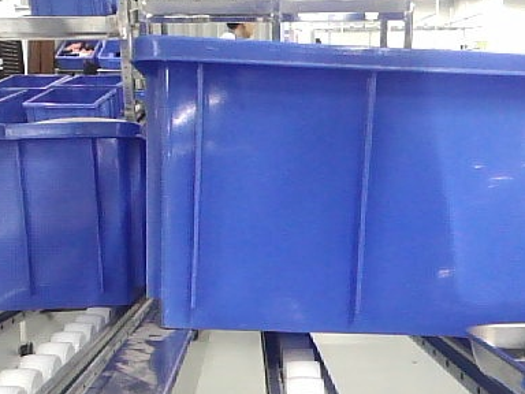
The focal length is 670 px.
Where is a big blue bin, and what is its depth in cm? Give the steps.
Pixel: (404, 192)
Edge pixels: (422, 332), (429, 50)
Apparent size = sqrt((429 - 422)**2 + (332 - 50)**2) = 282 px
True size ~ 17.3 cm
Distance = focal length * true size / apparent size = 670 * 17.3 / 282 = 41.1 cm
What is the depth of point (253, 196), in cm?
41.0
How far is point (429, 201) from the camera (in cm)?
41.9
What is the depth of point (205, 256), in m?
0.415
